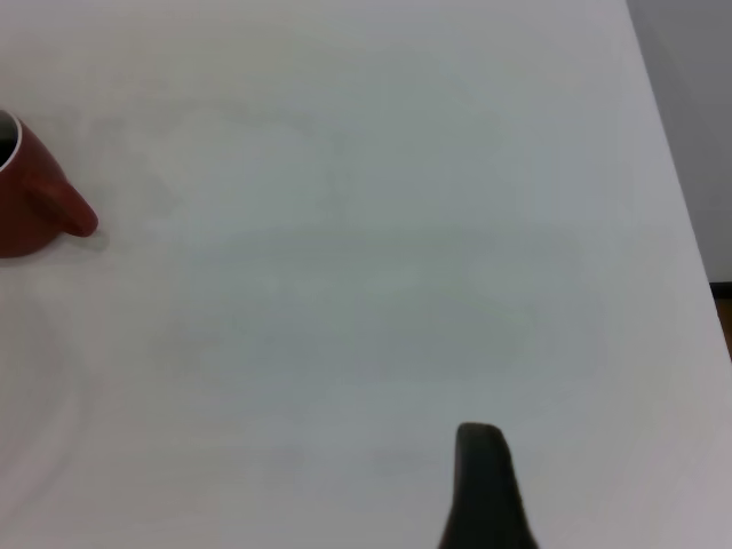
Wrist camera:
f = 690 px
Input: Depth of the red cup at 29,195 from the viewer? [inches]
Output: 19.9 inches.
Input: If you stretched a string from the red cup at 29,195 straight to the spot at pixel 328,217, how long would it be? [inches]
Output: 8.7 inches.
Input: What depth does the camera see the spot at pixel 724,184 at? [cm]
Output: 116.9 centimetres.
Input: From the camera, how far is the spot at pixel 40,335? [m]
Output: 0.508 metres.
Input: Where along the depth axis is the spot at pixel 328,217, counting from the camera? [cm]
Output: 56.3 centimetres.
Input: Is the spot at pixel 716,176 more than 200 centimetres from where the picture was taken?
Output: No.
